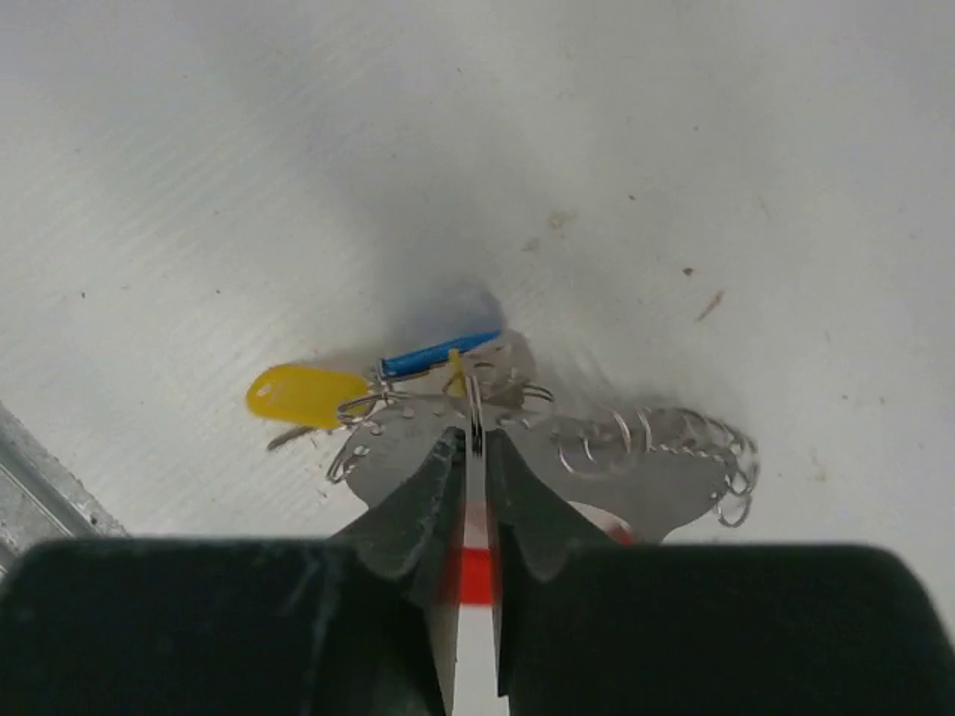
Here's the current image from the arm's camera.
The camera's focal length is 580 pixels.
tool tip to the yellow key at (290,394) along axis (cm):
4.3
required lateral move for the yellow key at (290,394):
left
